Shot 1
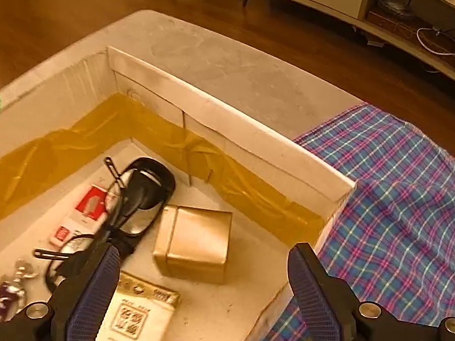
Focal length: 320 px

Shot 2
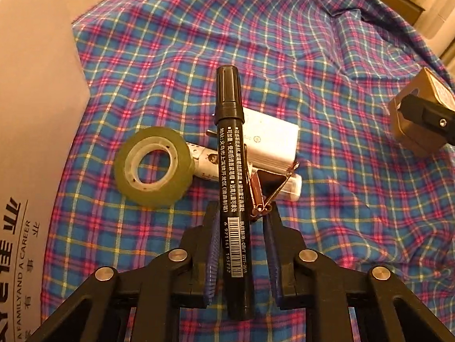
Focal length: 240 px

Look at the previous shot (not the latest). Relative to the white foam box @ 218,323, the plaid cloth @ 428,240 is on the right in the image.
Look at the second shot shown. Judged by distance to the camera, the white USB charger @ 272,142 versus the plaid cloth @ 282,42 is closer.
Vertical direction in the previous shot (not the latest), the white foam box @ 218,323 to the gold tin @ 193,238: up.
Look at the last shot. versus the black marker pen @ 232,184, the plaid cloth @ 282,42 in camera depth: farther
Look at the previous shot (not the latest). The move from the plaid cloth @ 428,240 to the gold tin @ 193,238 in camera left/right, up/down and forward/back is 23.2 centimetres to the left, 2.2 centimetres up and 2.8 centimetres back.
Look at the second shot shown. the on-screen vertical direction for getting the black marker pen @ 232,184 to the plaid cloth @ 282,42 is up
